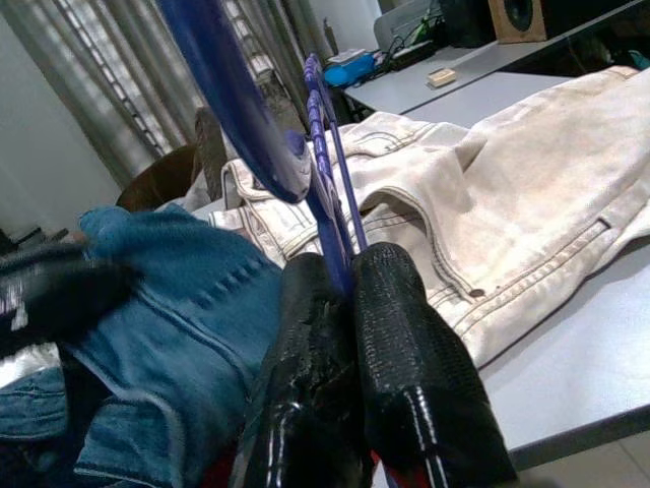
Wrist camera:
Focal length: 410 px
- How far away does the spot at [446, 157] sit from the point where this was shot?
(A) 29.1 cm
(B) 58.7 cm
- A
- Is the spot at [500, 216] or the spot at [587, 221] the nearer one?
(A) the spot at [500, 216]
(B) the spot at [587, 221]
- B
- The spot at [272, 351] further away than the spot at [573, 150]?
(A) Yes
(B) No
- B
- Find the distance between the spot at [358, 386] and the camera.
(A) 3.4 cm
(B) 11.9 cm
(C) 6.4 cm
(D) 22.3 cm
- C
